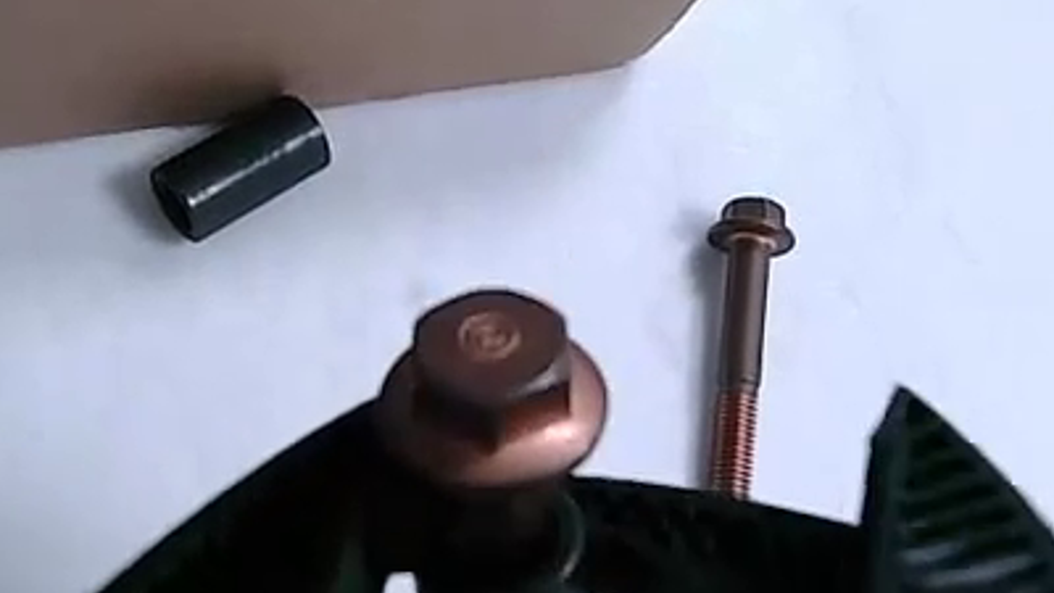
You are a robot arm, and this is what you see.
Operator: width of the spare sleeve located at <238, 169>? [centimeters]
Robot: 1.8 centimeters
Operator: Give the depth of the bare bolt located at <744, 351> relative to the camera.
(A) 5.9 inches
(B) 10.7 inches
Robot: (B) 10.7 inches
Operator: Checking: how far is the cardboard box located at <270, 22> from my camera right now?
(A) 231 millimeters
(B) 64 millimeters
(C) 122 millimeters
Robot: (A) 231 millimeters
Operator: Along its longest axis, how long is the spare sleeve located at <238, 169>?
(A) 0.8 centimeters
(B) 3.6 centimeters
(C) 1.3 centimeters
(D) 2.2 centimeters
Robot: (B) 3.6 centimeters
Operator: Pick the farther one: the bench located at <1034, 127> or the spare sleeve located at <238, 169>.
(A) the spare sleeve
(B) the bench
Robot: (B) the bench
